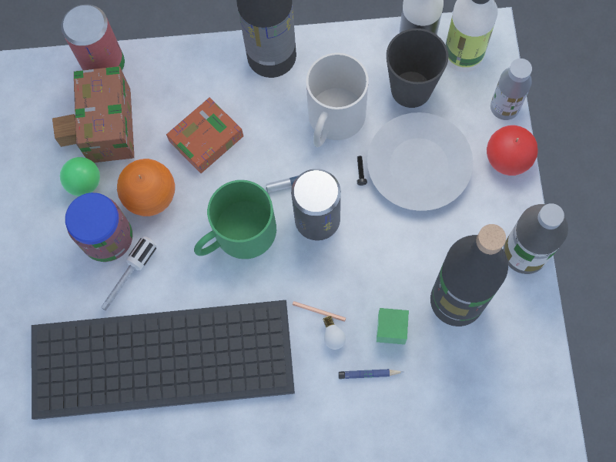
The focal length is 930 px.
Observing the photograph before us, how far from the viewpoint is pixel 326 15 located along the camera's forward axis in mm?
2328

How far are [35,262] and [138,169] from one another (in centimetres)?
20.7

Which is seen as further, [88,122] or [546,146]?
[546,146]

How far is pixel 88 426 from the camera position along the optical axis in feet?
4.135

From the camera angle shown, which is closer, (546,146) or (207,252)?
(207,252)

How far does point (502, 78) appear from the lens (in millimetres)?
1299

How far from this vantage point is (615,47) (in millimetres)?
2280

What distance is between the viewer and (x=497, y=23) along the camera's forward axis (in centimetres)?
142.8

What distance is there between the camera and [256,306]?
128.9 cm

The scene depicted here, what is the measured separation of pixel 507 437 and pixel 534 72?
4.117ft

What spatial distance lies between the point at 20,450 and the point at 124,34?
1.338 metres

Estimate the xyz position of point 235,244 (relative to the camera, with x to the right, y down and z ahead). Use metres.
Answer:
(-0.099, 0.018, 1.257)

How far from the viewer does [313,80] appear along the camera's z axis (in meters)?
1.334

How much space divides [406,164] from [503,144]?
0.144 m

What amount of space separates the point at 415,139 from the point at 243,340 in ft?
1.280

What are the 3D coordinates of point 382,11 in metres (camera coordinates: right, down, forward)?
(0.187, -0.553, 2.328)

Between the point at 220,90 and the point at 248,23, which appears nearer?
the point at 248,23

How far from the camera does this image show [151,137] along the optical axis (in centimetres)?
138.6

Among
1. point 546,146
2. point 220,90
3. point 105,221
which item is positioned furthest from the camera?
point 546,146

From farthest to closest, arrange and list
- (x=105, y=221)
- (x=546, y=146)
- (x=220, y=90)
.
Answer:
(x=546, y=146), (x=220, y=90), (x=105, y=221)

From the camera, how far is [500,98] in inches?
52.29

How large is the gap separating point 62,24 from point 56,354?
0.464m

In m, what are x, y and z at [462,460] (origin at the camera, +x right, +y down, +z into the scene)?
(0.206, 0.305, 1.234)
